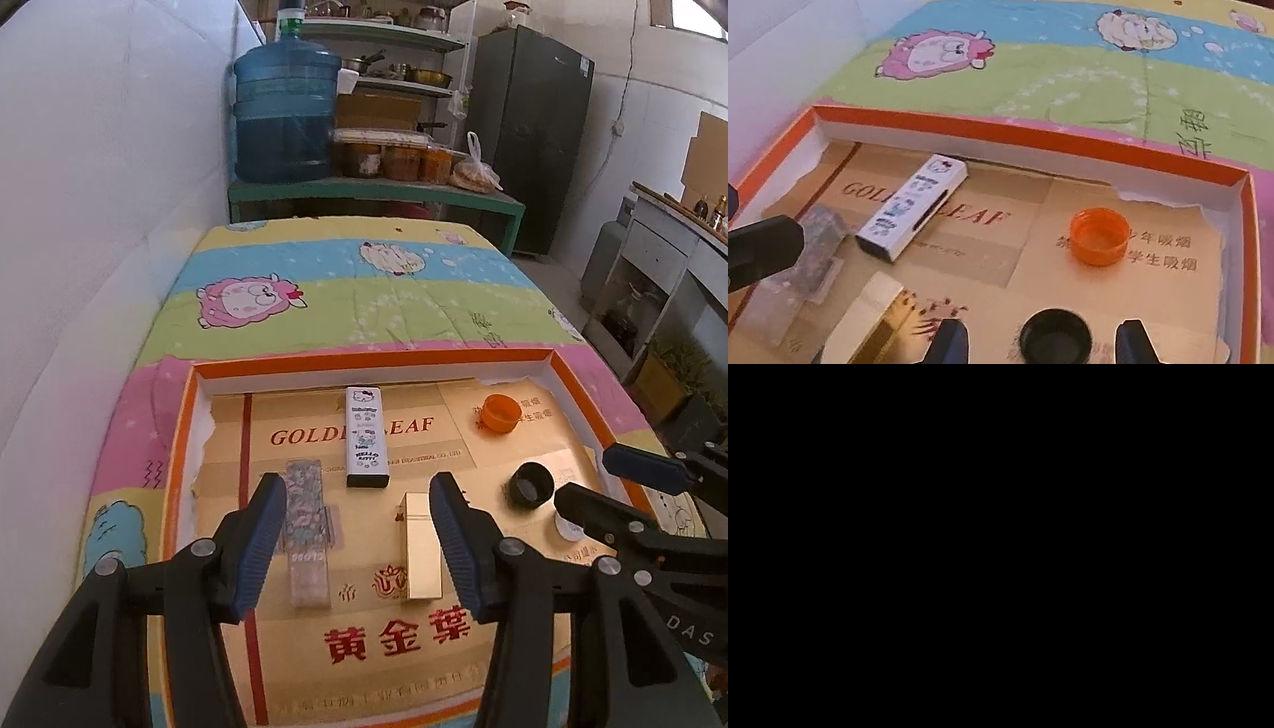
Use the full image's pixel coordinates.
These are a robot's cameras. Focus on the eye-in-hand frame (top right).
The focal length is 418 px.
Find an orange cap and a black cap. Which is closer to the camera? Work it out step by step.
Orange cap: pixel (1096, 235), depth ≈ 21.6 cm
Black cap: pixel (1055, 341), depth ≈ 17.0 cm
Comparison: 17.0 < 21.6
Closer to the camera: black cap
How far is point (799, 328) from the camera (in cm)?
18.7
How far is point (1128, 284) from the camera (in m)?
0.199
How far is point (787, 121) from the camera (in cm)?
34.0
